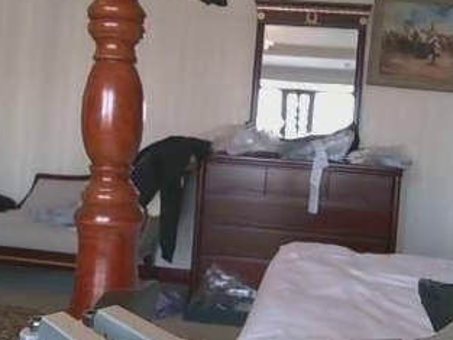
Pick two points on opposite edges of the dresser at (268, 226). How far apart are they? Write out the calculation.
Real size ≈ 114.7 cm
Opposite edges: (196, 221), (395, 236)
Apparent size = sqrt((395 - 196)^2 + (236 - 221)^2) = 200 px
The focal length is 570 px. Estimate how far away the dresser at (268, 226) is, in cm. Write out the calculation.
Depth = focal length * real size / apparent size = 570 * 114.7 / 200 = 326.9 cm
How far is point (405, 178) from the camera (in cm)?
369.4
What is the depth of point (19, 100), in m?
3.951
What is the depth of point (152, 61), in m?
3.854
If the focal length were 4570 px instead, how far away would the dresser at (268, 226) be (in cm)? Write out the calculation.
Depth = focal length * real size / apparent size = 4570 * 114.7 / 200 = 2620.9 cm
